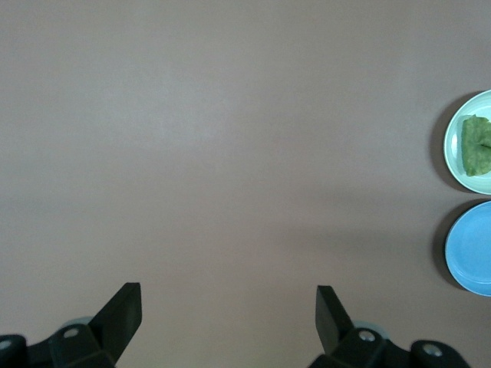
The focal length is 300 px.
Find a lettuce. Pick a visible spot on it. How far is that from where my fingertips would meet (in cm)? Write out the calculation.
Where the fingertips would meet: at (229, 299), depth ~ 16.4 cm
Lettuce: at (477, 145), depth ~ 56.3 cm
Ahead = object depth - fingertip depth = 56.3 - 16.4 = 39.9 cm
Right of the fingertips ~ 44.9 cm
Down from the fingertips ~ -14.3 cm
Total distance = sqrt(ahead**2 + right**2 + down**2) = sqrt(39.9**2 + 44.9**2 + (-14.3)**2) = 61.7 cm
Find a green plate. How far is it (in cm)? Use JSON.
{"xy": [452, 149], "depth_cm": 57.4}
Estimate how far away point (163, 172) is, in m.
0.610
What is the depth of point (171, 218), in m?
0.622
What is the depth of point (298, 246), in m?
0.620
